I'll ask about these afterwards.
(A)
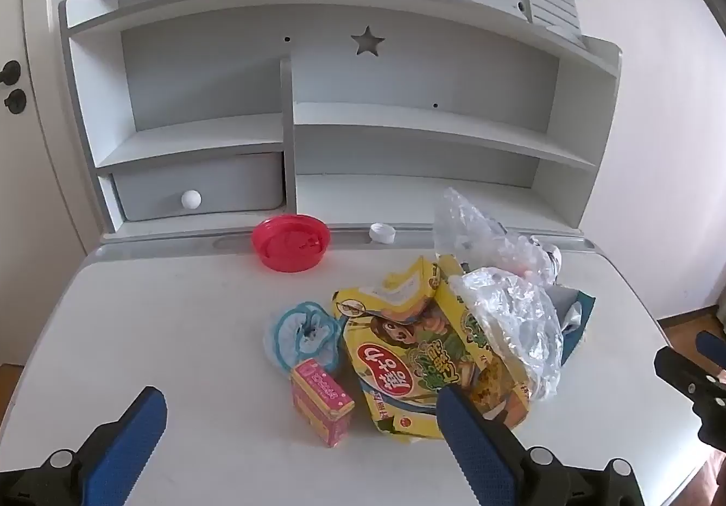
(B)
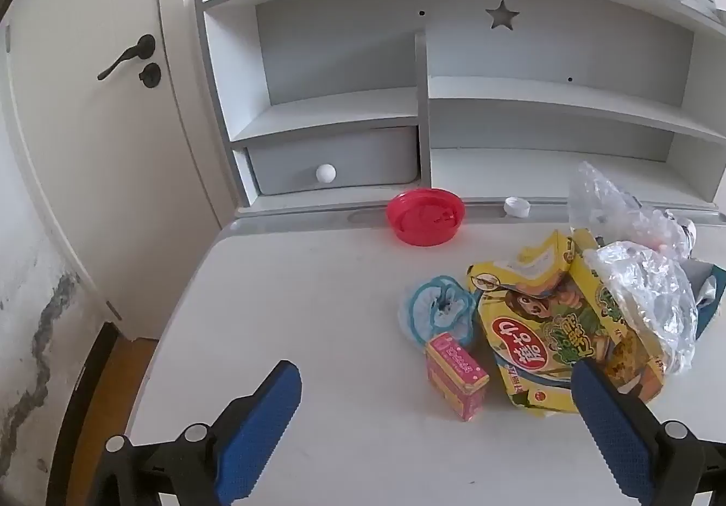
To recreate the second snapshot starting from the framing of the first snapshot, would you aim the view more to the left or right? Left
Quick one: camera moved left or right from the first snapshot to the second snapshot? Left
